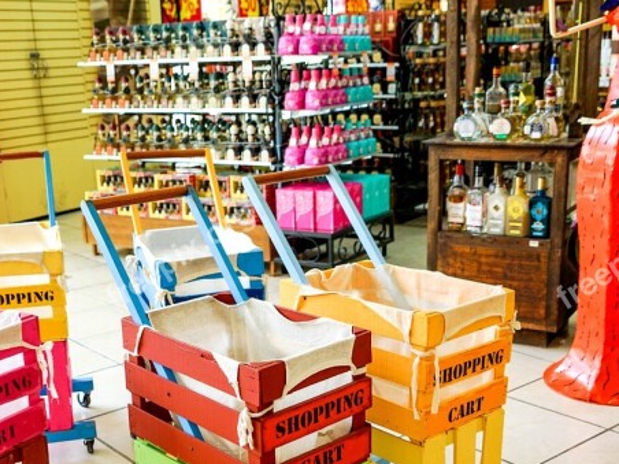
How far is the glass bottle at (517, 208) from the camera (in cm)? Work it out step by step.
Opposite edges: (519, 172), (517, 236)
Real size ~ 34.6 cm
Apparent size = sqrt((519 - 517)**2 + (236 - 172)**2) = 64 px
Focal length ~ 830 px
Distance from the camera = focal length * real size / apparent size = 830 * 34.6 / 64 = 448.7 cm
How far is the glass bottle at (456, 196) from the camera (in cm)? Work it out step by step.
Opposite edges: (458, 164), (454, 229)
Real size ~ 37.8 cm
Apparent size = sqrt((458 - 454)**2 + (229 - 164)**2) = 65 px
Distance from the camera = focal length * real size / apparent size = 830 * 37.8 / 65 = 482.7 cm
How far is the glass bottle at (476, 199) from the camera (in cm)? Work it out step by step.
Opposite edges: (478, 165), (473, 233)
Real size ~ 38.2 cm
Apparent size = sqrt((478 - 473)**2 + (233 - 165)**2) = 68 px
Distance from the camera = focal length * real size / apparent size = 830 * 38.2 / 68 = 466.3 cm
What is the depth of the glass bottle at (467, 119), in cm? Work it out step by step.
Opposite edges: (467, 101), (467, 141)
Real size ~ 21.7 cm
Apparent size = 141 - 101 = 40 px
Distance from the camera = focal length * real size / apparent size = 830 * 21.7 / 40 = 450.3 cm
